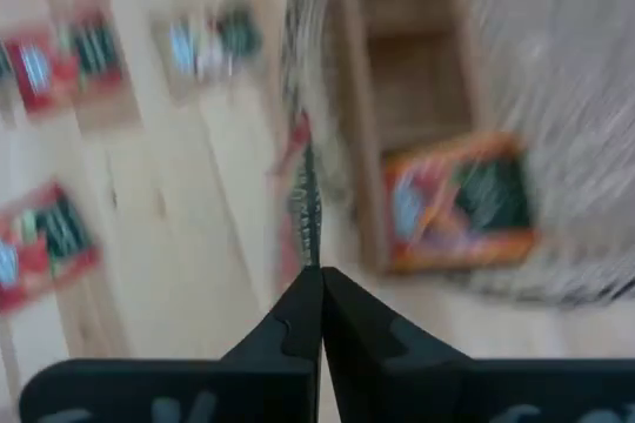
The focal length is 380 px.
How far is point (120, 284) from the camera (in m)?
0.265
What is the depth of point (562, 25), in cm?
29.2
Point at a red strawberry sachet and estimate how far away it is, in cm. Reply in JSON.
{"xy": [35, 250], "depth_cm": 26.2}
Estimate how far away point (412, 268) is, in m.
0.219
